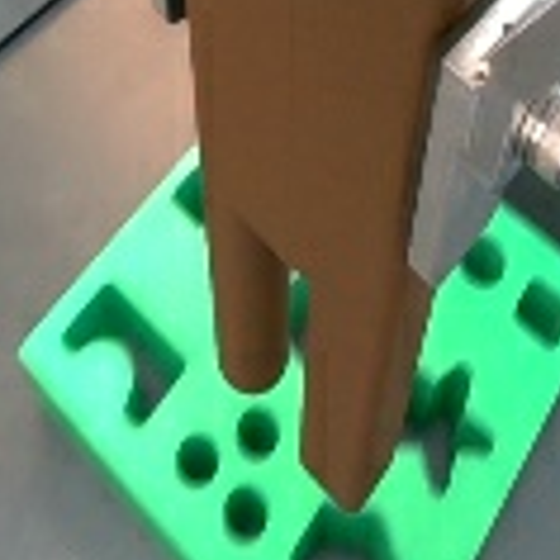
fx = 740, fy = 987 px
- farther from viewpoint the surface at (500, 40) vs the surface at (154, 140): The surface at (154, 140).
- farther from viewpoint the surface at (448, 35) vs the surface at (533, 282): The surface at (533, 282).
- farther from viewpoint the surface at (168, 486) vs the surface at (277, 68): The surface at (168, 486).
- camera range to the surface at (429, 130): 11.6 centimetres.
